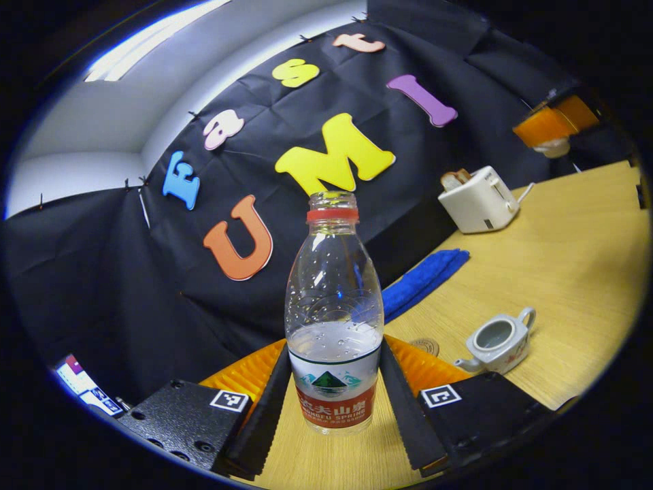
1. So how far is the spot at pixel x=226, y=356 from the spot at pixel x=335, y=102 in centimetres?
113.9 centimeters
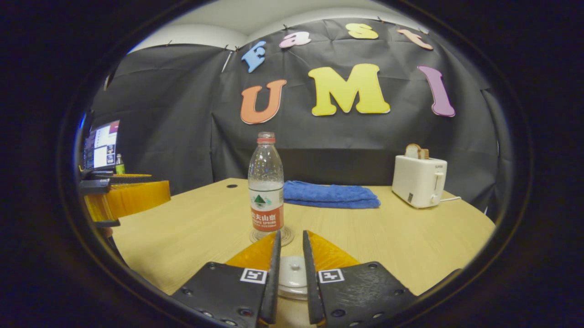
2. So how far is the spot at pixel x=202, y=224 from the spot at pixel x=383, y=134 in centimetres?
72.1 centimeters
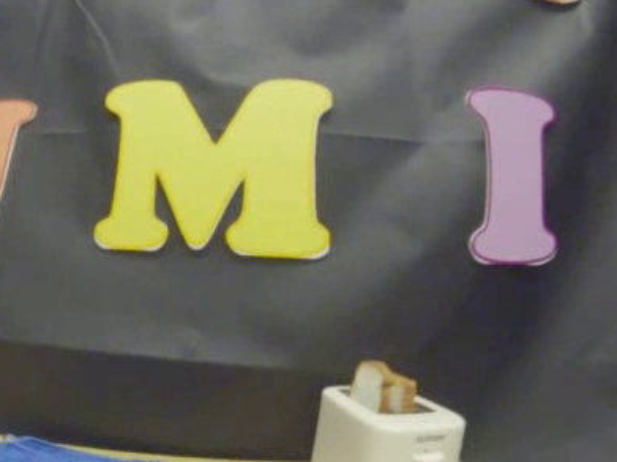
3. So how far is the spot at pixel x=119, y=369 from the spot at pixel x=104, y=212 in centimetres?
28.0 centimeters
